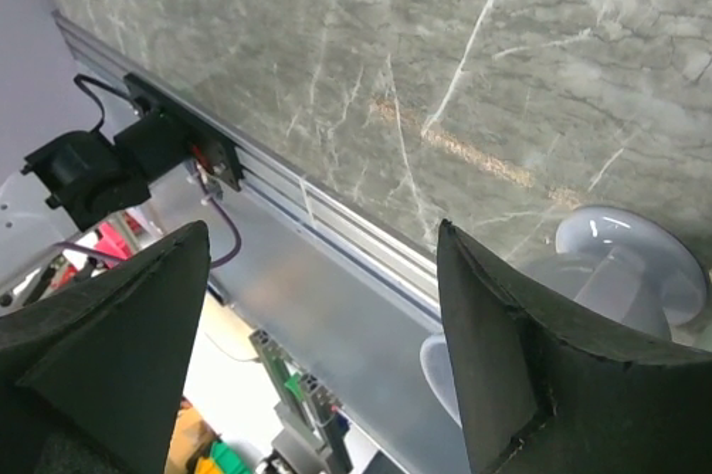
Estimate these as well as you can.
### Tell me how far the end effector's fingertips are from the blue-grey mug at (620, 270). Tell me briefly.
Distance is 10.1cm.

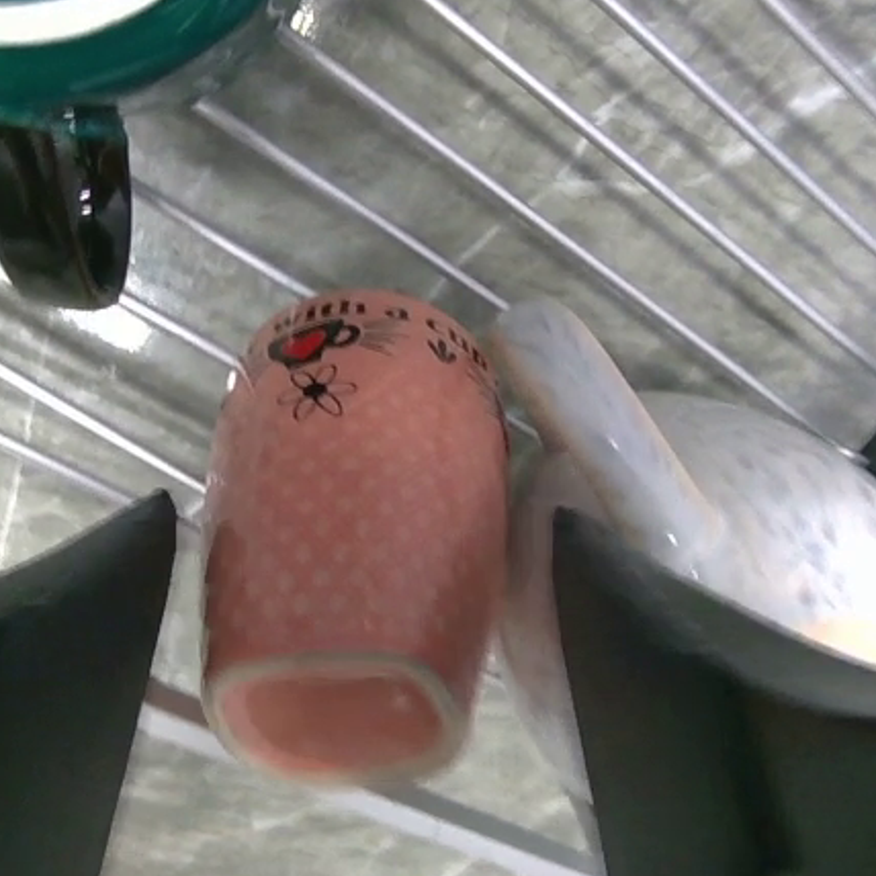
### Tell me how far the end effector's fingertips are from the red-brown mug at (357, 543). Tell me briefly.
Distance is 1.7cm.

